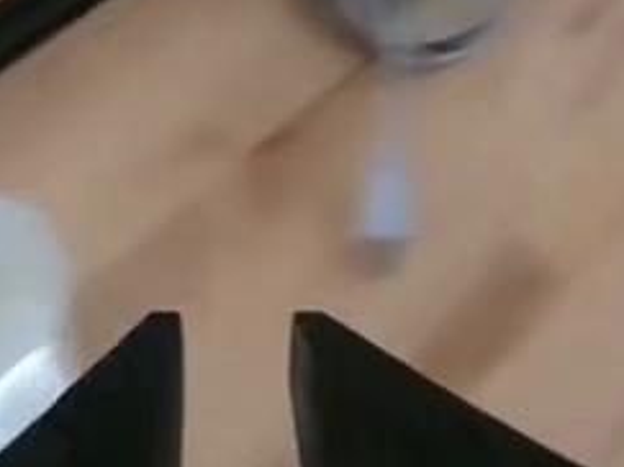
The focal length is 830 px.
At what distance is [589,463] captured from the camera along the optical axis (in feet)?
1.129

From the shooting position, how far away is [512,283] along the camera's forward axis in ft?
1.183

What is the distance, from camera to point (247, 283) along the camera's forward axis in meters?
0.334

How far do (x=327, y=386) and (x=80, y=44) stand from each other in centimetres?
29.6

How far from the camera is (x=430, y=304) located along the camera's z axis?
350 millimetres

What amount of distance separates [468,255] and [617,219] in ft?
0.229

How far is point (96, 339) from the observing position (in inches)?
12.32

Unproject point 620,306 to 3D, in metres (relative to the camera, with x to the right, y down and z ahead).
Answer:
(0.123, 0.029, 0.368)

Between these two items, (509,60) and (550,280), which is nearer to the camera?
(550,280)

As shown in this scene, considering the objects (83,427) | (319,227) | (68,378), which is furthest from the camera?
(319,227)

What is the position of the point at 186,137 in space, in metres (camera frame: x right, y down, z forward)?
(-0.054, -0.041, 0.347)

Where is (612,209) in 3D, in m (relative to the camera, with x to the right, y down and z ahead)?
(0.126, -0.011, 0.382)

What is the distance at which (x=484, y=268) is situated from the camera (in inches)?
14.17

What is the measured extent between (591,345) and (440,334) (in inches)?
2.46

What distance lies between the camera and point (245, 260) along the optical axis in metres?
0.337

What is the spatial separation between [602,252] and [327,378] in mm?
308

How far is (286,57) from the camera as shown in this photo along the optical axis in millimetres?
370

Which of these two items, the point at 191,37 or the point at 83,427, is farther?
the point at 191,37

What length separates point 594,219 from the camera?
37.8 cm

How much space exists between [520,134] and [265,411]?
16.7 cm

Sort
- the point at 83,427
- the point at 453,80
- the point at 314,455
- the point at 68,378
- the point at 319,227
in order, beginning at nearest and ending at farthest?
1. the point at 83,427
2. the point at 314,455
3. the point at 68,378
4. the point at 319,227
5. the point at 453,80

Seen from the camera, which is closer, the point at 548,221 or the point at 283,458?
the point at 283,458
